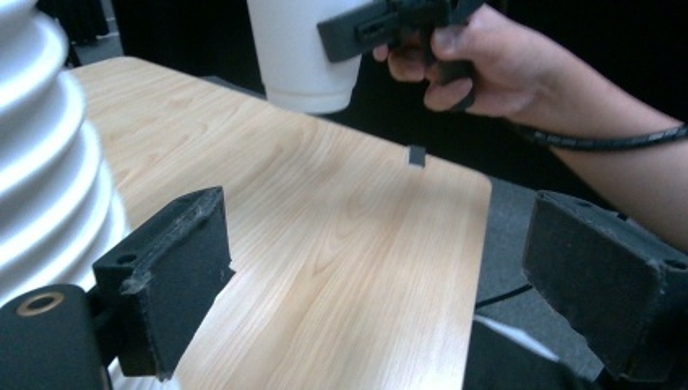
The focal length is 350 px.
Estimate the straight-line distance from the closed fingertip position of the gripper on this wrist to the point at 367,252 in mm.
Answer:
210

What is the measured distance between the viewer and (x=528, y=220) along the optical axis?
4.756ft

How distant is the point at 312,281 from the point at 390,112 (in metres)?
1.175

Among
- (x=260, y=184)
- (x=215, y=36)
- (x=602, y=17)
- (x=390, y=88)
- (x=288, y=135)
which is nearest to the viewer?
(x=260, y=184)

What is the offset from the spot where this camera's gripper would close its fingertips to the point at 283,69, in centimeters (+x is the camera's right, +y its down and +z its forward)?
(-4.7, -8.4, 10.1)

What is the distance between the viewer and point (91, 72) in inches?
20.15

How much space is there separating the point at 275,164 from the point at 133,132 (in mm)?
173

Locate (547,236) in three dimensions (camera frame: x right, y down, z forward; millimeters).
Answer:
(48, 10, 83)

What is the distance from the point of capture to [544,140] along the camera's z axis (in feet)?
0.980

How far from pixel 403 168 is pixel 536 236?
1.148 feet

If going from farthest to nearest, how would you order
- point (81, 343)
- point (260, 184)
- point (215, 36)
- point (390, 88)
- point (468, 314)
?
point (215, 36)
point (390, 88)
point (260, 184)
point (468, 314)
point (81, 343)

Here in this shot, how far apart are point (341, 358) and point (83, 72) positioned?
546 millimetres

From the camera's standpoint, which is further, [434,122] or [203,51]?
[203,51]

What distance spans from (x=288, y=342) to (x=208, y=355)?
0.170 ft

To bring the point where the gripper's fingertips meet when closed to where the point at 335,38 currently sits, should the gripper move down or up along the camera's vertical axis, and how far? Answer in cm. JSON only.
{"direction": "up", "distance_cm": 9.5}

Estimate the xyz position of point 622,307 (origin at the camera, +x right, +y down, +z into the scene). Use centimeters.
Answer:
(5.2, 2.1, 6.6)

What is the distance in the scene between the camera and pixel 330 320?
0.261m

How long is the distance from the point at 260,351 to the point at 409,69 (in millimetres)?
231

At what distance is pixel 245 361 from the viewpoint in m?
0.228

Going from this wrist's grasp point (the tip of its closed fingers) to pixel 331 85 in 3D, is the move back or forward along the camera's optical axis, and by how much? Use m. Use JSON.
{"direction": "forward", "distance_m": 0.106}

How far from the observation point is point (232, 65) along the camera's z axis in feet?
5.100

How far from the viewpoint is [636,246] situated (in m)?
0.065

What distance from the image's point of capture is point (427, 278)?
0.306 m

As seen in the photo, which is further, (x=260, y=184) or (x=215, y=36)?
(x=215, y=36)

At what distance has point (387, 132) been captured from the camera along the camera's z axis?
1433 millimetres

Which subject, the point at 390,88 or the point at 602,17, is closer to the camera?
the point at 602,17

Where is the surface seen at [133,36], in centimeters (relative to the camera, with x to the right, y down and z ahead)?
(-79.1, -59.7, 131.4)
